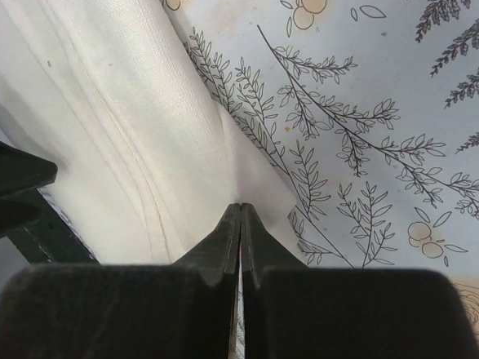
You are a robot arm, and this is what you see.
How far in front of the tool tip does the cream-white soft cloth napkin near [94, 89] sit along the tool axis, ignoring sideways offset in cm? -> 6.7cm
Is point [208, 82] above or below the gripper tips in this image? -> above
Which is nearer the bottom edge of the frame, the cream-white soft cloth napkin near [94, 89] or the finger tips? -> the finger tips
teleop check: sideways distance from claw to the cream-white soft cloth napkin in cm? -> left: 8.3cm
